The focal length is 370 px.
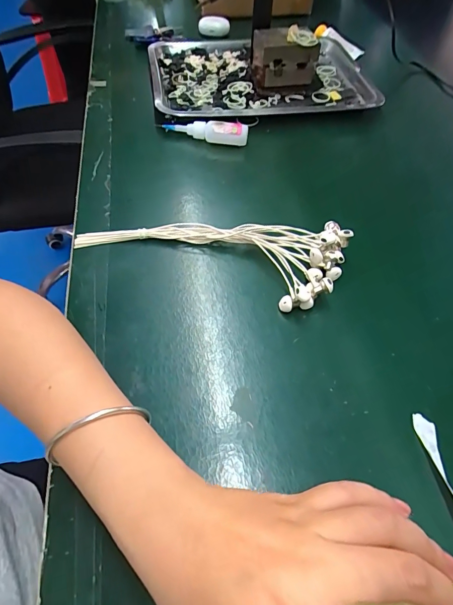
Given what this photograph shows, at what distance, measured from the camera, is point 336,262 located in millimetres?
369

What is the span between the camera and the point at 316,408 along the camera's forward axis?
302 millimetres

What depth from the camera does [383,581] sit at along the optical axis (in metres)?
0.153

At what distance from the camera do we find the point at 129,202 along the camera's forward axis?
1.893ft

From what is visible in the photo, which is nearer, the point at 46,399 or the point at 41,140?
the point at 46,399

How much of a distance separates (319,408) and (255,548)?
0.153 meters

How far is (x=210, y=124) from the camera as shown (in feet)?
1.655

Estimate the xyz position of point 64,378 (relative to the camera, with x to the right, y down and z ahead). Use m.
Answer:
(-0.103, 0.048, 0.234)

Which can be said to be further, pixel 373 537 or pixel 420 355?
pixel 420 355

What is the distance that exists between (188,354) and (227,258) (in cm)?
12.8

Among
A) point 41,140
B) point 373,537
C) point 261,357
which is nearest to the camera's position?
point 373,537

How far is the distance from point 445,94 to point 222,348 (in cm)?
64.7

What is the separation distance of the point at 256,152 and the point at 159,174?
0.145 m

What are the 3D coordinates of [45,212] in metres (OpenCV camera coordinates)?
(-0.408, -0.203, 0.825)

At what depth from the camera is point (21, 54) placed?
3.235 feet

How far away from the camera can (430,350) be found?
0.337 metres

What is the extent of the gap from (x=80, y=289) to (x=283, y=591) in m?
0.302

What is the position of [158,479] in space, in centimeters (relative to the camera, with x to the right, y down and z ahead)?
(-3.6, 9.3, 19.4)

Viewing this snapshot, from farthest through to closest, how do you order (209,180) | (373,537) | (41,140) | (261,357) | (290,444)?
(41,140)
(209,180)
(261,357)
(290,444)
(373,537)

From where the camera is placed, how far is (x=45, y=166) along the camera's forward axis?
707mm

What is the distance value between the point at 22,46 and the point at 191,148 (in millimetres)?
786

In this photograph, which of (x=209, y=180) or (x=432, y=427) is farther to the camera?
(x=209, y=180)

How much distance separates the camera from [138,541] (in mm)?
174
